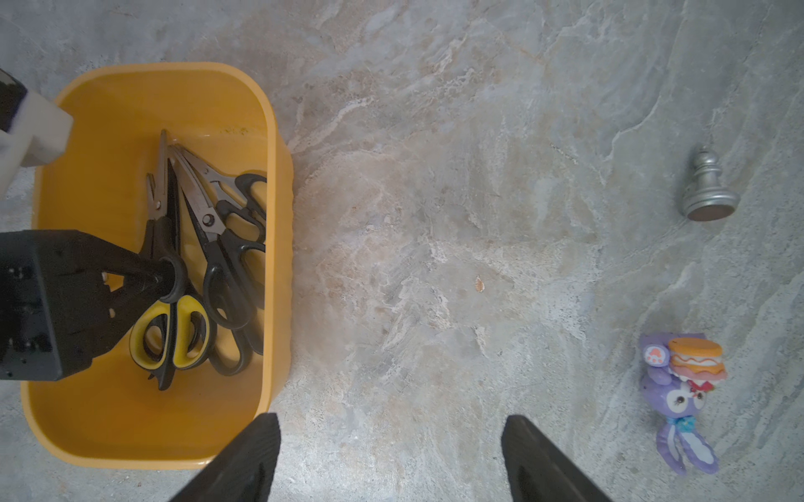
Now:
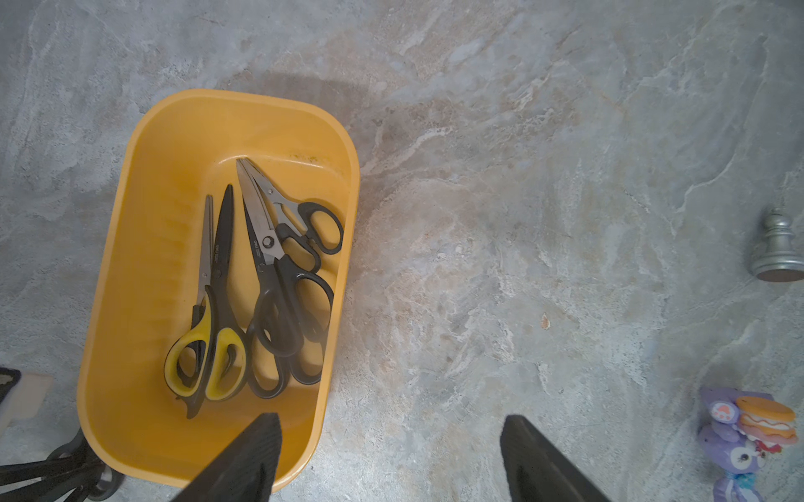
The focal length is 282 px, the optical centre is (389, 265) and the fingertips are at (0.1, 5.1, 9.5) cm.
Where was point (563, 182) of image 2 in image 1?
[488, 141]
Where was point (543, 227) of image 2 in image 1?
[471, 189]
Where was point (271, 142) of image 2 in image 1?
[197, 120]
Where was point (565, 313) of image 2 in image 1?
[499, 274]
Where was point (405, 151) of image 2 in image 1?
[328, 126]
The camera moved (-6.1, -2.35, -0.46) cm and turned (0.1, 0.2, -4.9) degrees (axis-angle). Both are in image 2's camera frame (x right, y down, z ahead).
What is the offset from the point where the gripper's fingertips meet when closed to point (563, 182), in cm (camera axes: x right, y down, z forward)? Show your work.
In image 1: (488, 141)
Lens distortion: small
Corrected for the turn = (488, 141) rotated by (-0.1, -0.2, 4.9) degrees = (497, 151)
Disparity in x = 497 - 563 = -66 px
Pixels from centre = 497 - 389 = 108 px
Depth = (focal length × move right - pixels from centre × move ahead) / disparity = (282 × (-6.1) - 108 × (-0.46)) / (-66) = (-1720.2 - (-49.68)) / (-66) = -1670.52 / (-66) = 25.3 cm
Right of the camera ≈ 15.6 cm
Down from the camera ≈ -7.0 cm
From the fingertips = (right, down, depth) - fingertips = (15.6, -7.0, 25.3) - (0.1, 5.1, 9.5) = (15.5, -12.1, 15.8) cm
Would the fingertips close on that exact spot? no
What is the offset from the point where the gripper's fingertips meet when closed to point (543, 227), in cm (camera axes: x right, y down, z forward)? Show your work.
In image 1: (471, 189)
Lens distortion: small
Corrected for the turn = (471, 189) rotated by (-0.1, -0.2, 4.9) degrees = (476, 197)
Disparity in x = 476 - 543 = -67 px
Pixels from centre = 476 - 389 = 87 px
Depth = (focal length × move right - pixels from centre × move ahead) / disparity = (282 × (-6.1) - 87 × (-0.46)) / (-67) = (-1720.2 - (-40.02)) / (-67) = -1680.18 / (-67) = 25.1 cm
Right of the camera ≈ 13.7 cm
Down from the camera ≈ -3.2 cm
From the fingertips = (right, down, depth) - fingertips = (13.7, -3.2, 25.1) - (0.1, 5.1, 9.5) = (13.6, -8.3, 15.6) cm
Would the fingertips close on that exact spot? no
